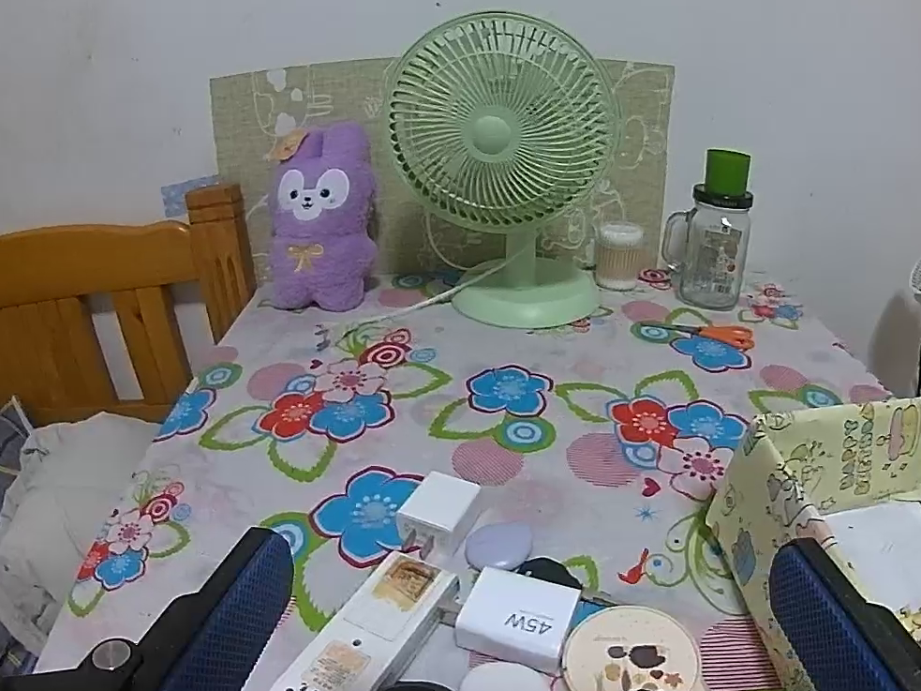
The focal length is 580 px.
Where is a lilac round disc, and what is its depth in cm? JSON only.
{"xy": [502, 544], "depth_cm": 34.4}
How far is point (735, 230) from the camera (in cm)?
62.0
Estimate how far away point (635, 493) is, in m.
0.39
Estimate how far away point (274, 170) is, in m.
0.63
